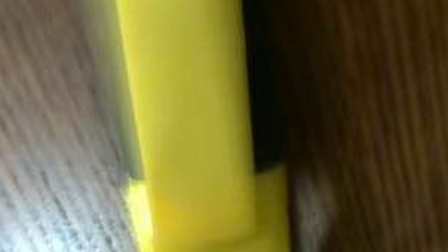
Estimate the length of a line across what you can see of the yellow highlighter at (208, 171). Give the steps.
True size ~ 2.3 cm
Edges: (128, 188), (277, 158)
Size in pixels = sqrt((277 - 128)**2 + (188 - 158)**2) = 152 px
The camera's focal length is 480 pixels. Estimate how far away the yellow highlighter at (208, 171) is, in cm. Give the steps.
Distance = focal length * true size / size in pixels = 480 * 2.3 / 152 = 7.3 cm
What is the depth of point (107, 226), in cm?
9.1
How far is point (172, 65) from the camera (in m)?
0.063
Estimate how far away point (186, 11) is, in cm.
6.1
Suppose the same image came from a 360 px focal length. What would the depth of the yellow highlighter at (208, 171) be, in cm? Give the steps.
Distance = focal length * true size / size in pixels = 360 * 2.3 / 152 = 5.4 cm
